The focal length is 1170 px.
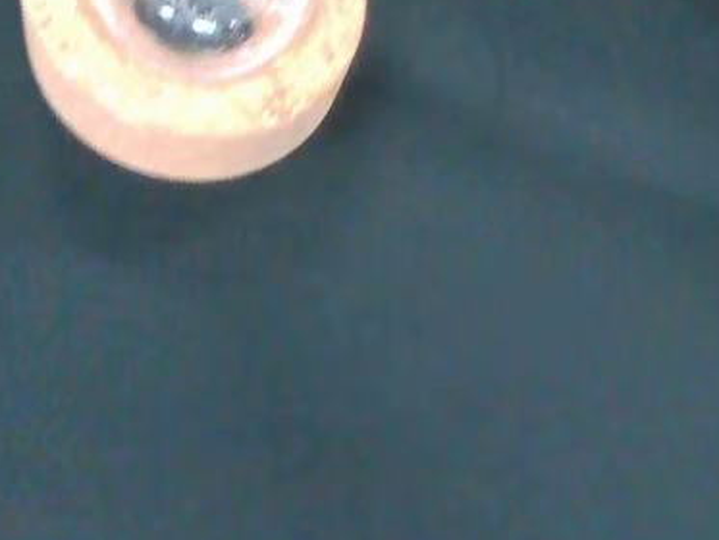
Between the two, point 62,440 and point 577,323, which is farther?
point 577,323

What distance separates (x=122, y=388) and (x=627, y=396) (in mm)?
127

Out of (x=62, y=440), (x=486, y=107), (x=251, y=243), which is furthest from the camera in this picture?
(x=486, y=107)

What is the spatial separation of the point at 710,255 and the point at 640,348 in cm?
3.6

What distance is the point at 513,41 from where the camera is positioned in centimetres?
32.6

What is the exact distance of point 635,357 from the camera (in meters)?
0.308

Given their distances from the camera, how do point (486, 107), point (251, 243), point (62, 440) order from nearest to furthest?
1. point (62, 440)
2. point (251, 243)
3. point (486, 107)

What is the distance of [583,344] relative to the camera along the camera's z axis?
30.6 cm

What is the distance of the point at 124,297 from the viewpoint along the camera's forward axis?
284 millimetres

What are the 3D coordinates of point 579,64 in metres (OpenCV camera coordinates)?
(0.062, -0.058, 0.328)

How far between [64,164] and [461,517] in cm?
12.8

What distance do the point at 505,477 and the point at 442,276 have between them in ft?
0.174

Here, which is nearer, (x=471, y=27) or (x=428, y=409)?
(x=428, y=409)

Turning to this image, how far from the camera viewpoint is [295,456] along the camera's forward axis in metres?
0.282

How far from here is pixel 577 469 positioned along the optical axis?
296 mm

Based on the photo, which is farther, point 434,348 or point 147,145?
point 434,348

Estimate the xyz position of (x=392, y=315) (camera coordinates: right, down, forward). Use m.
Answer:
(0.008, 0.011, 0.297)

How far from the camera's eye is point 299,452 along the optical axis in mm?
283

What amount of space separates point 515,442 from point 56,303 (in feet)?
0.378

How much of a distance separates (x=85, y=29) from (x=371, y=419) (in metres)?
0.112

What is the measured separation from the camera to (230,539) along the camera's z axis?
0.900 feet

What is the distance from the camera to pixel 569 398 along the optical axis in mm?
301

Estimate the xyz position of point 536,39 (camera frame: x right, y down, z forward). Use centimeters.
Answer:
(5.0, -6.5, 32.8)
